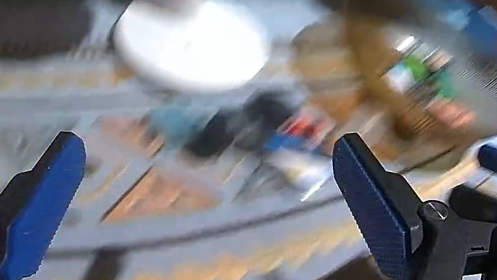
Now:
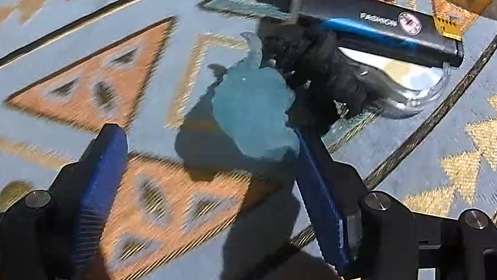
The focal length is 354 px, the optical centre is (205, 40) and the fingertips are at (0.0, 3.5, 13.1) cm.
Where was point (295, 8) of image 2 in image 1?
[256, 123]
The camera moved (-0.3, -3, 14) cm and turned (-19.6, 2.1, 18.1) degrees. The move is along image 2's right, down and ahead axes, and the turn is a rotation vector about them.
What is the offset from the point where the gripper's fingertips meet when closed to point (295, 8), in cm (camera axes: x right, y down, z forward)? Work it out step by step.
Match in image 1: (256, 123)
Lens distortion: small
Corrected for the turn = (256, 123) rotated by (19.6, -2.1, -18.1) degrees = (246, -15)
Shift in x = 246 - 295 = -49 px
Pixels from centre = 246 - 205 = 41 px
Depth = (focal length * move right - pixels from centre * move ahead) / shift = (354 * (-0.3) - 41 * 14) / (-49) = (-106.2 - 574) / (-49) = -680.2 / (-49) = 13.9 cm
Right of the camera = (x - centre x) * depth / focal length = (295 - 205) * 13.9 / 354 = 3.5 cm
Down from the camera = (y - centre y) * depth / focal length = (8 - 40) * 13.9 / 354 = -1.3 cm
Offset = (right, down, depth) - fingertips = (3.5, -1.3, 13.9) - (0.0, 3.5, 13.1) = (3.5, -4.8, 0.8) cm
Between the fingers? no
